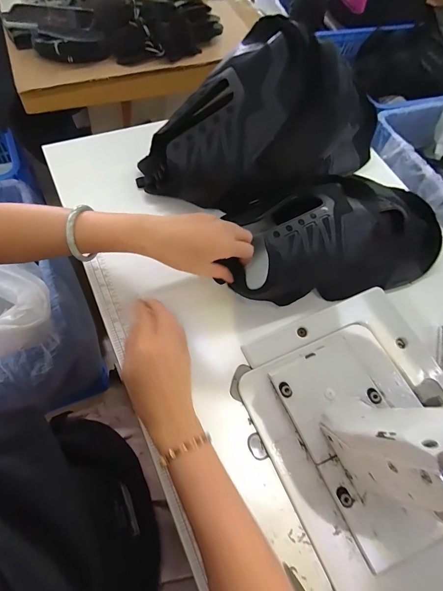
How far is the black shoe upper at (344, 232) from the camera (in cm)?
41.6
